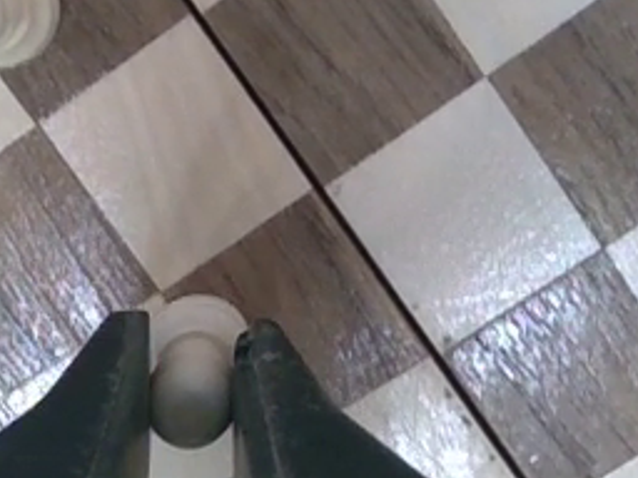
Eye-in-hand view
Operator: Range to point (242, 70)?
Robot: about 15.4 cm
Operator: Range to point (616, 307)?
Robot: about 16.4 cm
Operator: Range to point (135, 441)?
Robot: about 10.5 cm
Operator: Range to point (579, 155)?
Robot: about 15.9 cm
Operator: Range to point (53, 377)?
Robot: about 16.3 cm
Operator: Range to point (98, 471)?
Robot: about 8.6 cm
